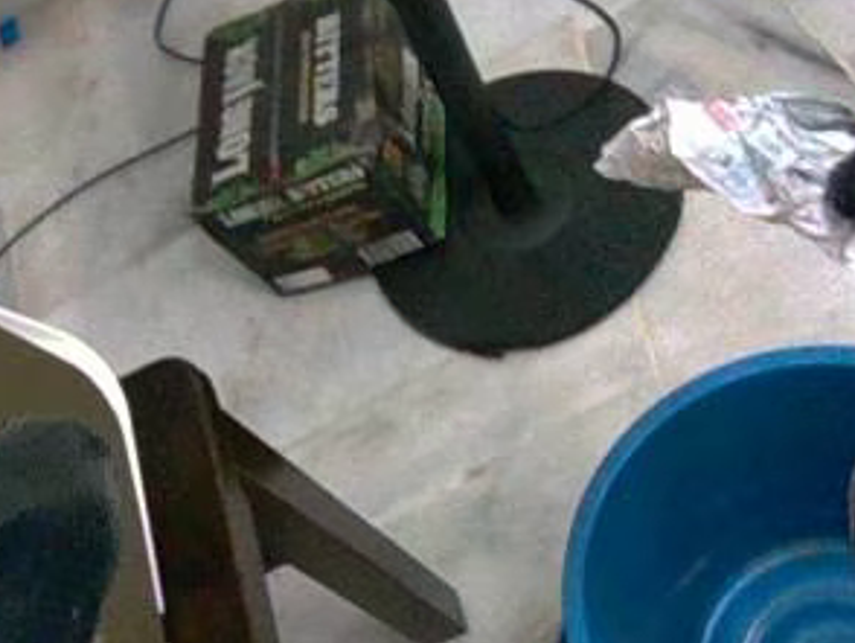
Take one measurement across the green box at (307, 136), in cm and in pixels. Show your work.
Real size ≈ 25.1 cm
Opposite edges: (252, 15), (368, 269)
Size in pixels = √((368 - 252)² + (269 - 15)²) = 279 px
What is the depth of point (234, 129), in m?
1.011
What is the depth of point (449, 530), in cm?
94.6
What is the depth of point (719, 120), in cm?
35.3
